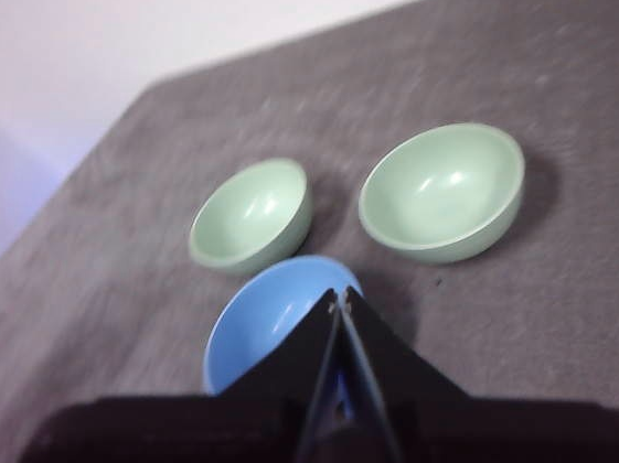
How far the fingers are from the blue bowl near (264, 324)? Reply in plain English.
The blue bowl near (264, 324) is located 31.2 centimetres from the end effector's fingertips.
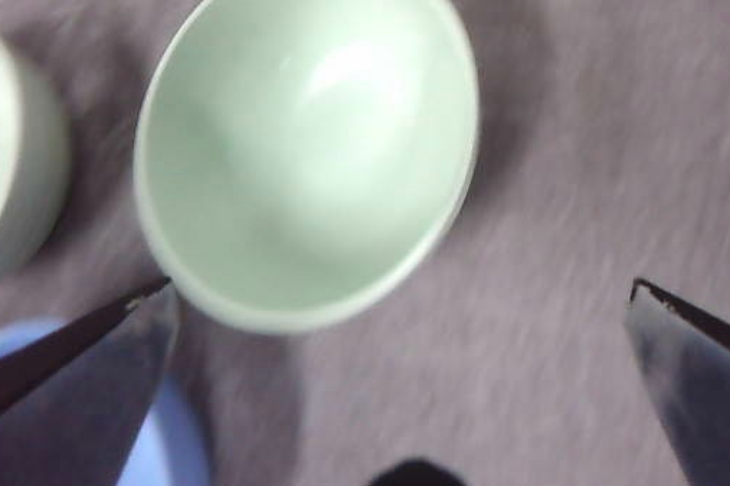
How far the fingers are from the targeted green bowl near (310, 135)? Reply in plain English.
The targeted green bowl near (310, 135) is located 16.4 centimetres from the end effector's fingertips.
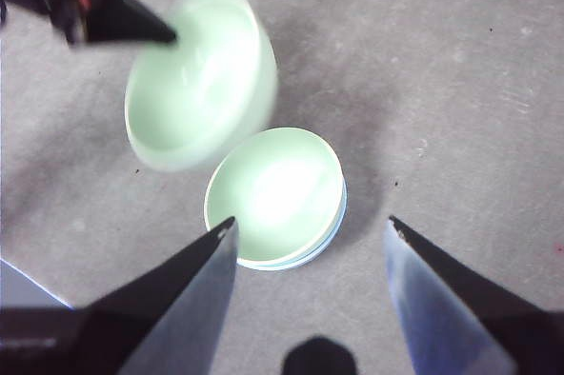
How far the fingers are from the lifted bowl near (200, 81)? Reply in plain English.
The lifted bowl near (200, 81) is located 36.4 centimetres from the end effector's fingertips.
